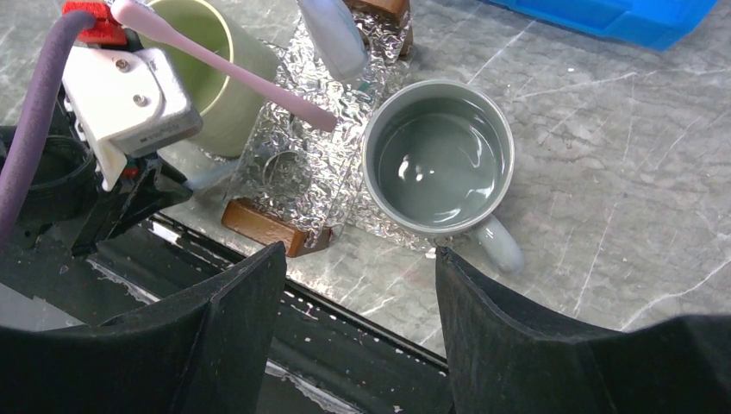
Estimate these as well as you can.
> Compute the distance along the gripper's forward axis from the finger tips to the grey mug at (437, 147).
14.4 cm
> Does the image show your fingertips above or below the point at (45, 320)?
above
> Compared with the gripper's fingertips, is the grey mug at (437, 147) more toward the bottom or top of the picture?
top
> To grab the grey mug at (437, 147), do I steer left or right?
right
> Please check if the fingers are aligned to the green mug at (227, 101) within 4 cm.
no
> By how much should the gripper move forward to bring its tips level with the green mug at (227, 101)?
12.9 cm
